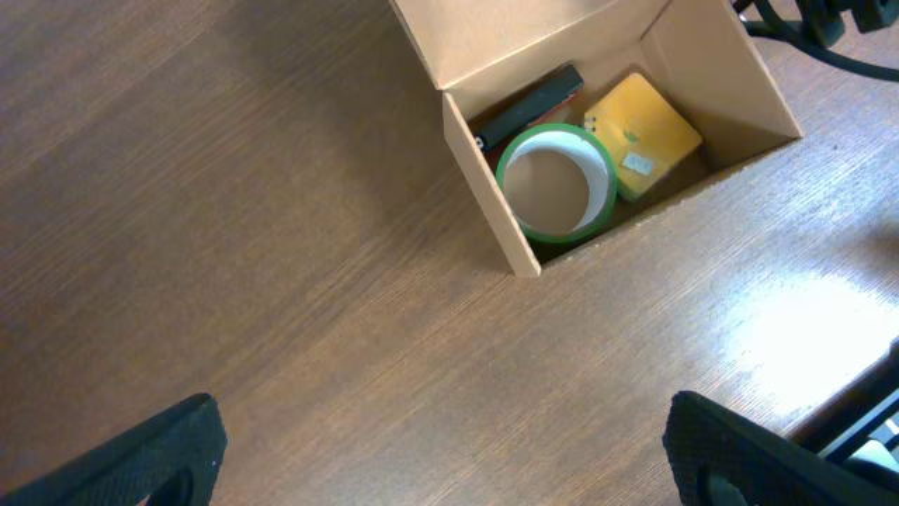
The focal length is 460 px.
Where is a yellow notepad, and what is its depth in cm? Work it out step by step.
Location: (648, 138)
Edges: (603, 99), (667, 172)
Apparent span = √((667 − 603)² + (172 − 99)²) = 97 px
Actual span ≈ 7.8 cm
Distance from the camera = focal length × actual span ÷ apparent span = 460 × 7.8 ÷ 97 = 37.0 cm
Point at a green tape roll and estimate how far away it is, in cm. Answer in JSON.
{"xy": [559, 138], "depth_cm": 35.1}
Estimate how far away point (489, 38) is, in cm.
29.3
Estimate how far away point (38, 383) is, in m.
0.388
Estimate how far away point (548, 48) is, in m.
0.314
